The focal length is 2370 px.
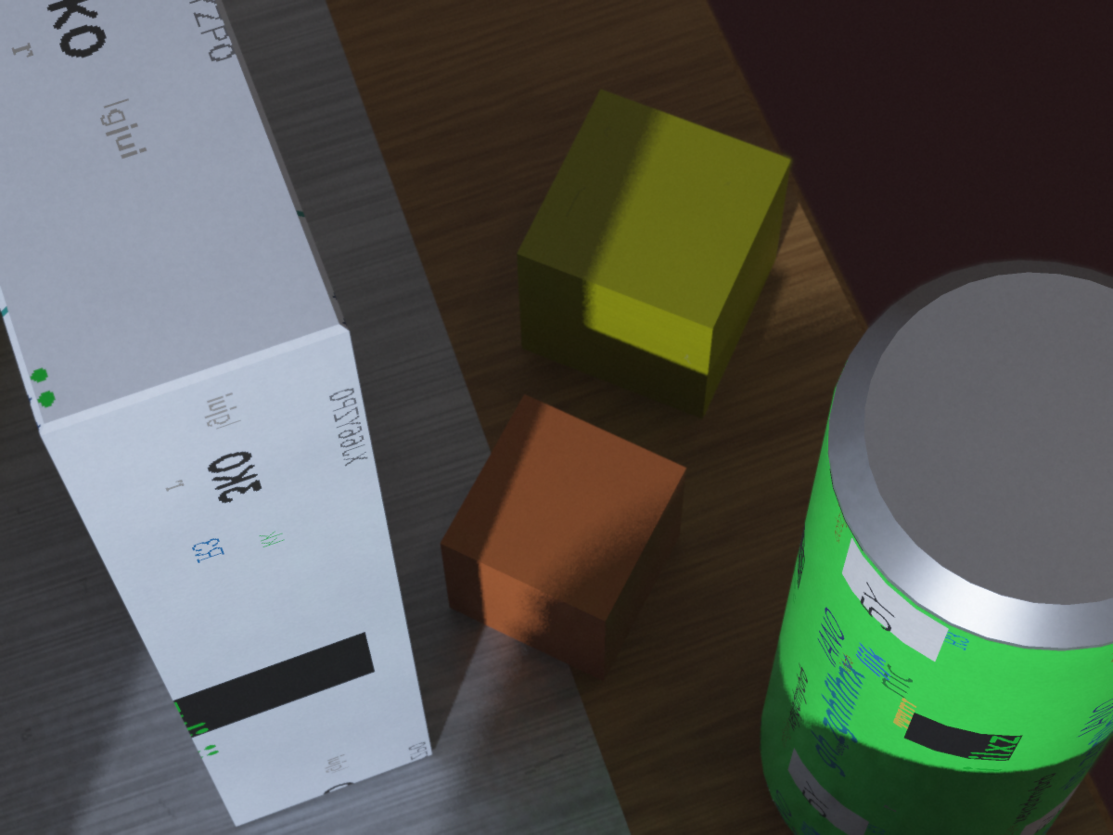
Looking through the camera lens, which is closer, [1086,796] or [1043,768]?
[1043,768]

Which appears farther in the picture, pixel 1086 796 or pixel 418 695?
pixel 1086 796

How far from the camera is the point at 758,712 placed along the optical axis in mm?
417

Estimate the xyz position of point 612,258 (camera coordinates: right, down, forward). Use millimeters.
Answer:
(10, -28, 414)

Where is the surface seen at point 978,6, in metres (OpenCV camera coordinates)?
(0.268, -0.261, 1.507)

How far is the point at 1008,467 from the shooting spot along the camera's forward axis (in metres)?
0.290

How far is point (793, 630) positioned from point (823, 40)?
46.77 inches

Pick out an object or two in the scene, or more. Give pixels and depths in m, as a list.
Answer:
- box (201, 391): 0.266 m

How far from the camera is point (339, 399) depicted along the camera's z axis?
0.280 metres

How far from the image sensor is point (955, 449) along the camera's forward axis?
0.291m

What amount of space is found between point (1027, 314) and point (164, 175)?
0.109 metres

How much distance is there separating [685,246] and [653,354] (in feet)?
0.074

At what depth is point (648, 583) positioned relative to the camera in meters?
0.420

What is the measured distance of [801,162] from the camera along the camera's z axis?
1.459 m

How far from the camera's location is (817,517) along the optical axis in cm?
31.1

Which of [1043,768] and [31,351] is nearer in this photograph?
[31,351]

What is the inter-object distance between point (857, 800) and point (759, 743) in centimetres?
5.3

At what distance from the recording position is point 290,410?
27.8cm
